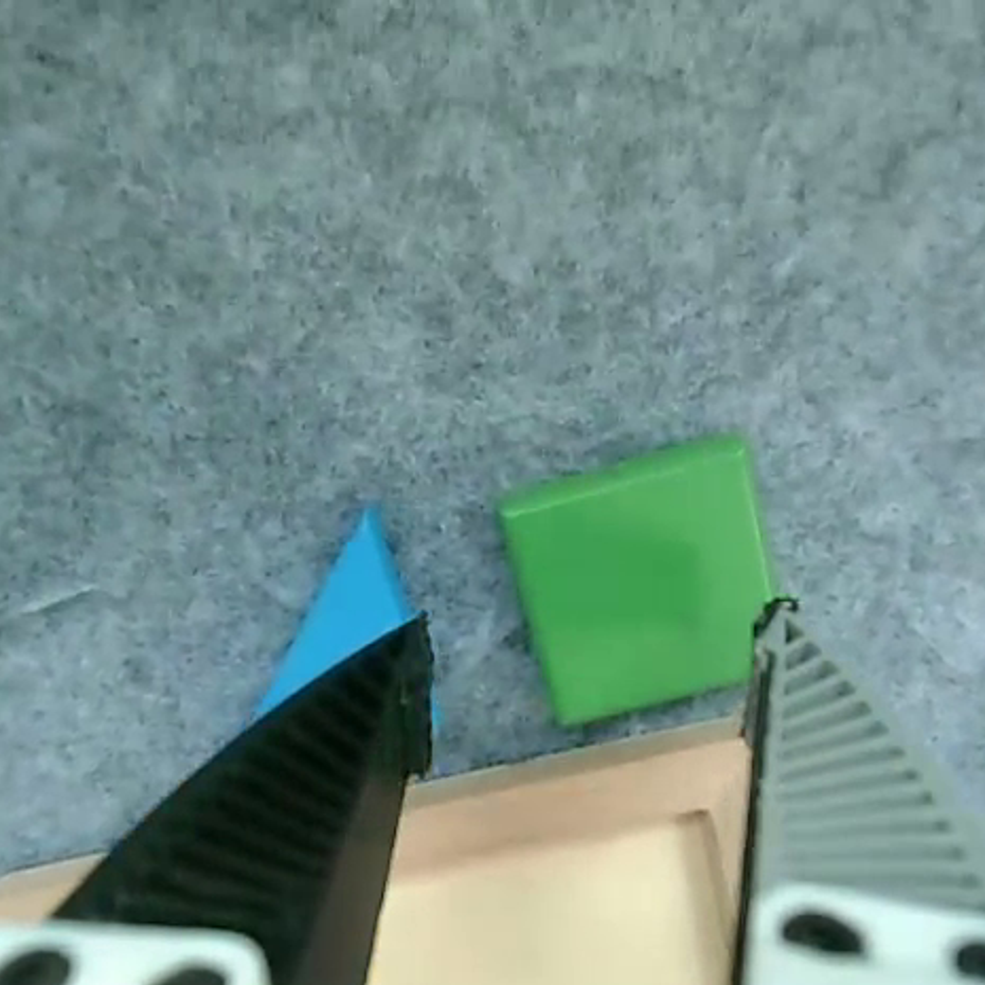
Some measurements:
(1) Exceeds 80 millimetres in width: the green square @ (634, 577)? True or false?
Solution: False
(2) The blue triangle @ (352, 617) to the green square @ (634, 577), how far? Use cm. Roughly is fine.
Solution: 4
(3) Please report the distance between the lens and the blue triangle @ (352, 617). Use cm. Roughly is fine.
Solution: 14
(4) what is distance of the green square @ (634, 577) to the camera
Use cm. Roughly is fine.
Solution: 13
